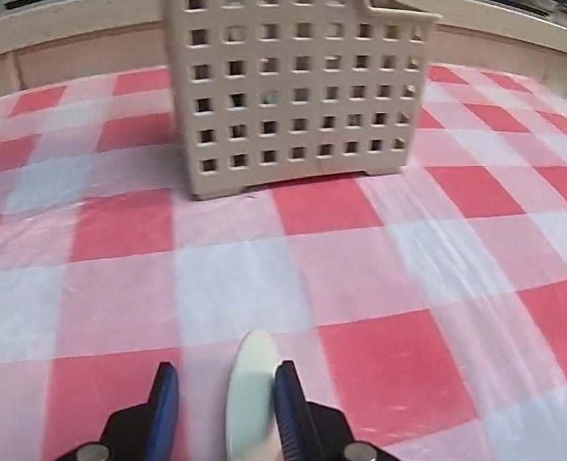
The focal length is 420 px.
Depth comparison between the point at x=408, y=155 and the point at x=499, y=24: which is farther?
The point at x=499, y=24.
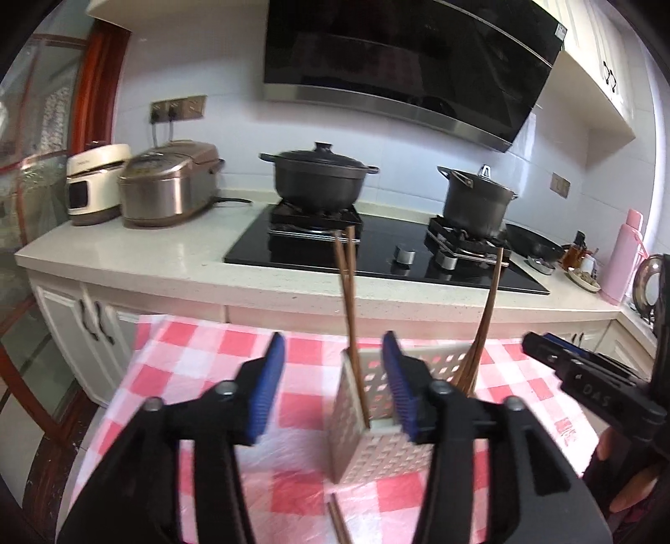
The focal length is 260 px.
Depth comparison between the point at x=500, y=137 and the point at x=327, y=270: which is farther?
The point at x=500, y=137.
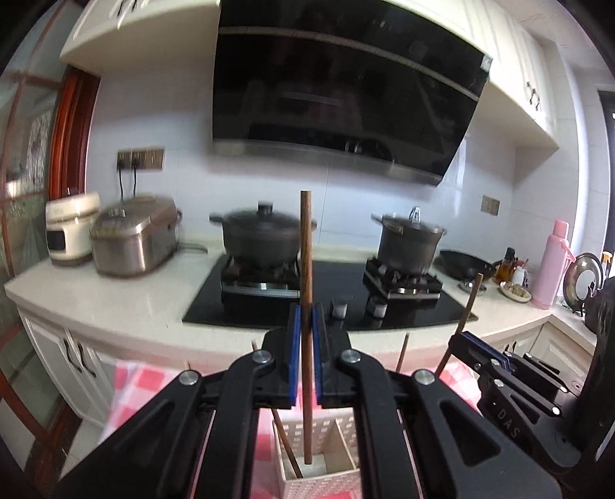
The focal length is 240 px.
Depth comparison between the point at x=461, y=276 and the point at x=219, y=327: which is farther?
The point at x=461, y=276.
